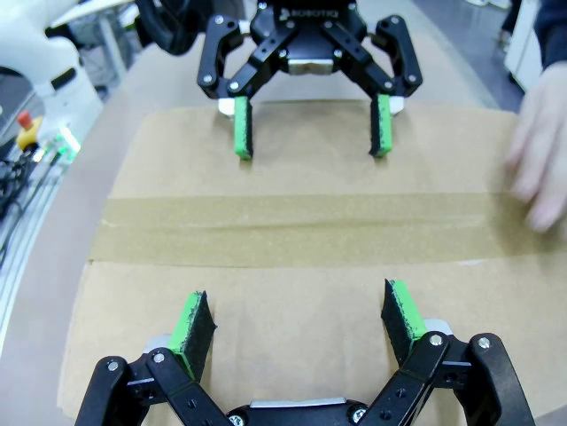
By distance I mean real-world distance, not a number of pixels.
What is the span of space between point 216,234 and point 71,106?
1.799 feet

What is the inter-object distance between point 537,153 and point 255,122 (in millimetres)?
213

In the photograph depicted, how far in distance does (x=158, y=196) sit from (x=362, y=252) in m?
0.151

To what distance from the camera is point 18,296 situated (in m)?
0.273

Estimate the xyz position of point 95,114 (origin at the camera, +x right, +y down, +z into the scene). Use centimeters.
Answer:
(-40.1, -22.3, 57.6)

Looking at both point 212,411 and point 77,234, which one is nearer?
point 212,411

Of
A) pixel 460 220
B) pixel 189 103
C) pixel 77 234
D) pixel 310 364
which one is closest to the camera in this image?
pixel 310 364

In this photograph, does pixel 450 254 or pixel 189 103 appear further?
pixel 189 103

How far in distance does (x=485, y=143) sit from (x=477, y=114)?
0.035 meters

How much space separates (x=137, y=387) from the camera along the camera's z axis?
0.091 m

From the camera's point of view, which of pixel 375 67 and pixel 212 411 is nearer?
pixel 212 411

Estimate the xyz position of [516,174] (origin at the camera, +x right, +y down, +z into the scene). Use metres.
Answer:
(0.174, -0.034, 0.197)

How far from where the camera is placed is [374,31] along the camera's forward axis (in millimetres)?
210

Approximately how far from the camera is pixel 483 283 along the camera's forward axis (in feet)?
0.530

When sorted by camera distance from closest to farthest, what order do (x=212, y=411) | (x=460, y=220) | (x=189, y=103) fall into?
(x=212, y=411) → (x=460, y=220) → (x=189, y=103)

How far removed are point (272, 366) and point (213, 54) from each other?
0.688ft

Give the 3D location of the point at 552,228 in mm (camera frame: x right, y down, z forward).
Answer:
(193, 7, 174)

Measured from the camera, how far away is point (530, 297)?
15.1cm

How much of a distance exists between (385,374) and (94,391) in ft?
0.419

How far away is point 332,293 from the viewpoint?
172 mm

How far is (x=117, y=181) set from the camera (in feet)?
0.794

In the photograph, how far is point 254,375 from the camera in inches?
5.90

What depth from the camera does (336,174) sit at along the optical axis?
0.718 feet
